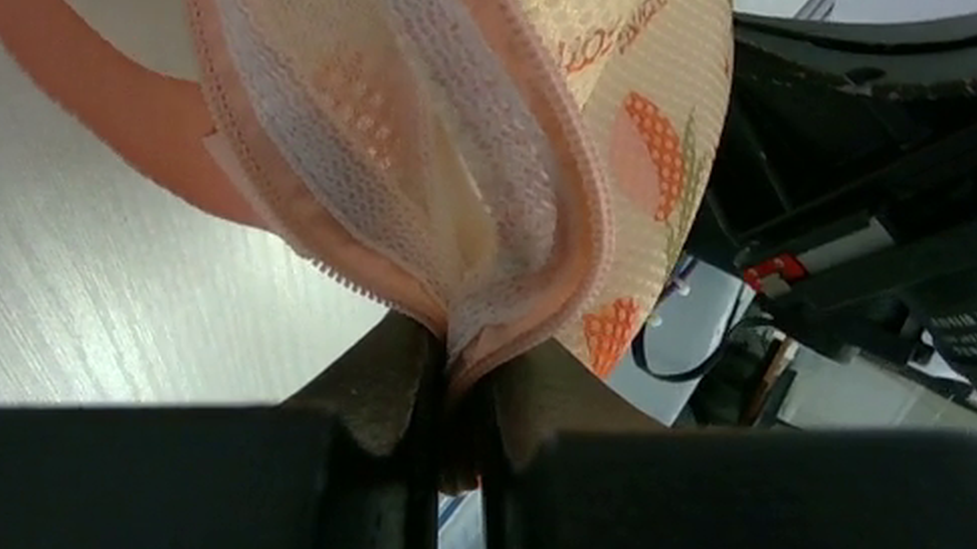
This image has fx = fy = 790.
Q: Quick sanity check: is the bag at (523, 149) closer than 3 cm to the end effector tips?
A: No.
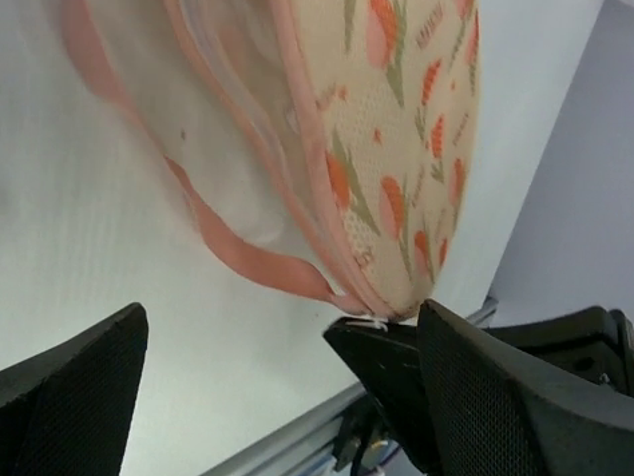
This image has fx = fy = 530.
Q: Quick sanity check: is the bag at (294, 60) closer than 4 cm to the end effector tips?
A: No.
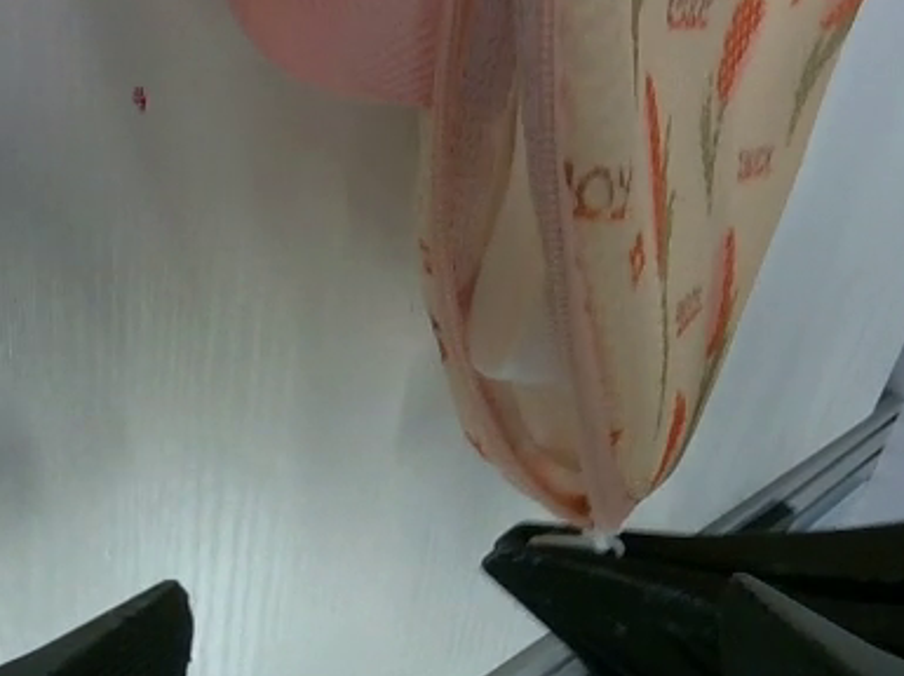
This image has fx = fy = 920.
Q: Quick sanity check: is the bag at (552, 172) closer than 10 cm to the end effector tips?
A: Yes.
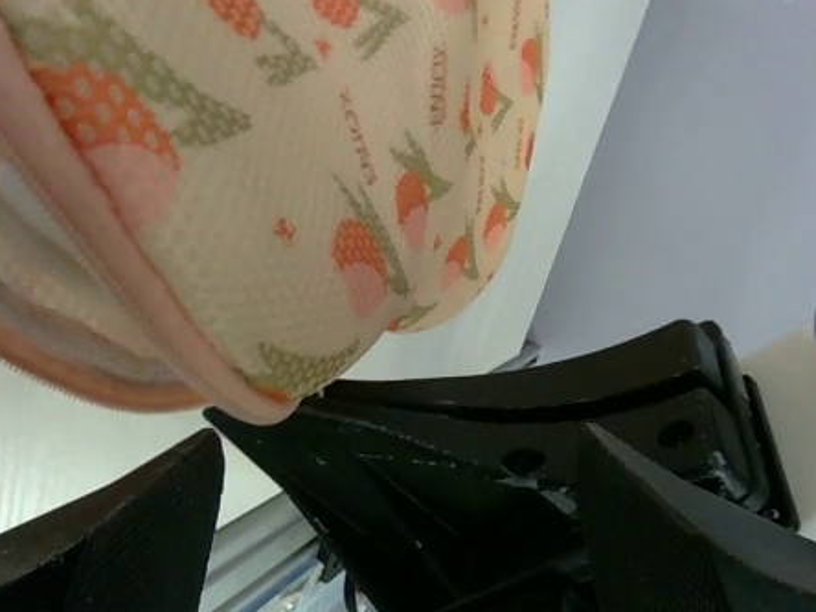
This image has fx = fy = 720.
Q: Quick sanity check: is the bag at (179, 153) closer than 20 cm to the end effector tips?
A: Yes.
